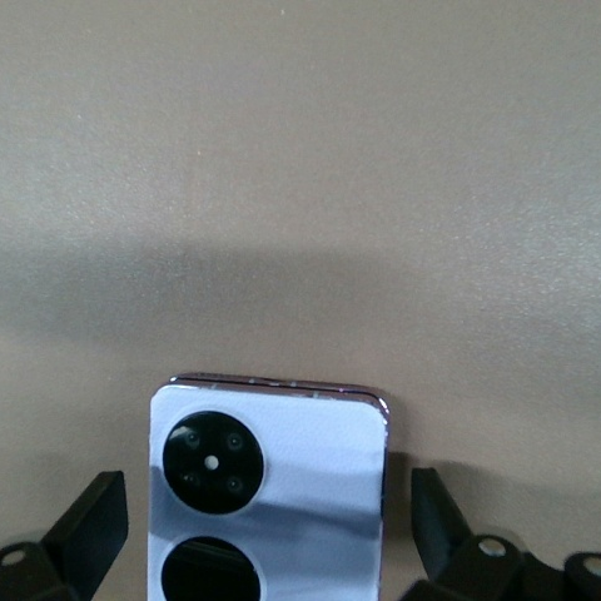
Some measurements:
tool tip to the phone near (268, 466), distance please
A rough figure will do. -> The Euclidean distance from the gripper fingertips to the phone near (268, 466) is 1 in.
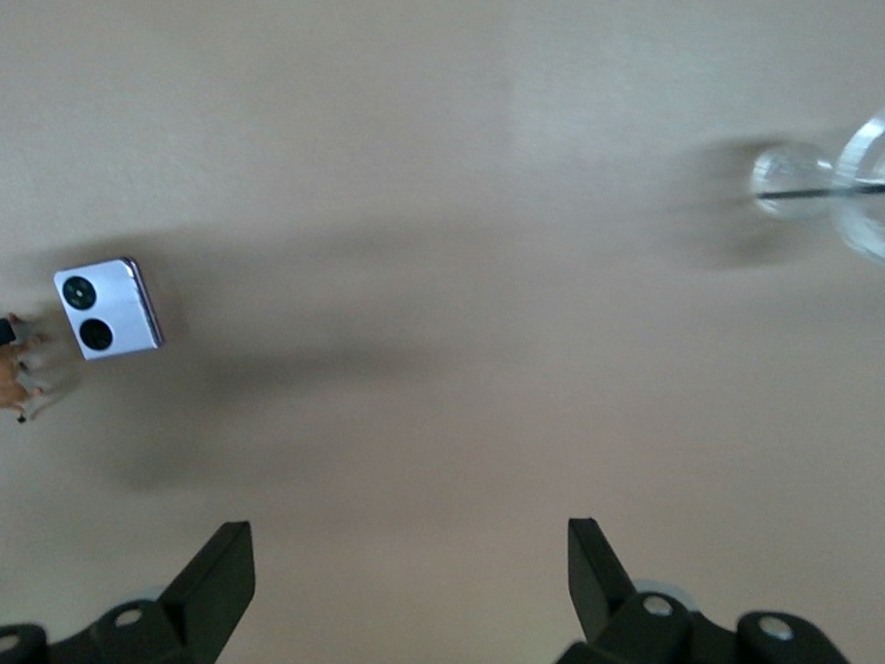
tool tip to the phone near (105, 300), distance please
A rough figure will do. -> The Euclidean distance from the gripper fingertips to the phone near (105, 300) is 18 in.
